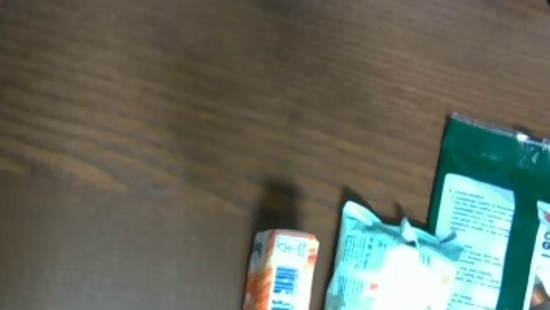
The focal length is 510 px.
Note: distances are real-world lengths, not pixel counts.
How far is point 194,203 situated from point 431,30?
0.215 metres

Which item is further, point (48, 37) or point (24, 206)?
point (48, 37)

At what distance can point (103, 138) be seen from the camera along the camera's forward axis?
1.040ft

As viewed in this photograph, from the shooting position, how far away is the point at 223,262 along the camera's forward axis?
0.317 metres

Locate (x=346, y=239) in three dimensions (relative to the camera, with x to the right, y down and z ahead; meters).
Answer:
(0.045, 0.054, 0.315)

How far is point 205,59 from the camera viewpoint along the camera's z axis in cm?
33.9

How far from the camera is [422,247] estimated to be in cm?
31.4

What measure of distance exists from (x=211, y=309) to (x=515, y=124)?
0.258m

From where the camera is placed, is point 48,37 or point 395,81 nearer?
point 48,37

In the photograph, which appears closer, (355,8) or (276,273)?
(276,273)

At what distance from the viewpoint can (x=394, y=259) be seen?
30.7cm

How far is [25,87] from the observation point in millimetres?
314

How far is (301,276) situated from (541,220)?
0.623ft

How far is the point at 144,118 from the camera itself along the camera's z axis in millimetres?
324

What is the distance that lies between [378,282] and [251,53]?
0.565 feet

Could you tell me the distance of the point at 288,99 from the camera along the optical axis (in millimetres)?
345

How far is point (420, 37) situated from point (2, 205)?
302 millimetres

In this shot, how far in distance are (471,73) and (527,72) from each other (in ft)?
0.158

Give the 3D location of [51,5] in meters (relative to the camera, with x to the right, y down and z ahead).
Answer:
(-0.142, -0.095, 0.327)

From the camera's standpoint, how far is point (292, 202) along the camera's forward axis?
1.090ft

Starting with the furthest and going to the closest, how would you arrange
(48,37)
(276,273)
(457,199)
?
(457,199)
(48,37)
(276,273)

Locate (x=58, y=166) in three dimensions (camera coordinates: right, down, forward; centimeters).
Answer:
(-13.3, 0.7, 30.9)

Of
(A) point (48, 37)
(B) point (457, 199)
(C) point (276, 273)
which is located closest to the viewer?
(C) point (276, 273)
